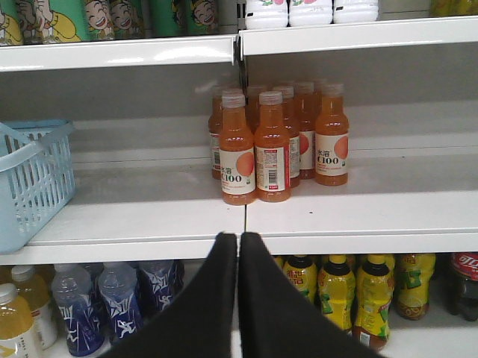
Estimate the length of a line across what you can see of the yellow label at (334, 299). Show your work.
Physical size ~ 5.9 cm
Edges: (320, 298), (353, 301)
Size in pixels = sqrt((353 - 320)**2 + (301 - 298)**2) = 33 px
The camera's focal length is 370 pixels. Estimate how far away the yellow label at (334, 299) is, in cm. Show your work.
Depth = focal length * physical size / size in pixels = 370 * 5.9 / 33 = 66.2 cm
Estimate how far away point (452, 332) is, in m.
0.740
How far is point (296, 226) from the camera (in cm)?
58.9
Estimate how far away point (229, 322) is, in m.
0.072
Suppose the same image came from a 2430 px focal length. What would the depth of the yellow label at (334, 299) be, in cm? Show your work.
Depth = focal length * physical size / size in pixels = 2430 * 5.9 / 33 = 434.5 cm
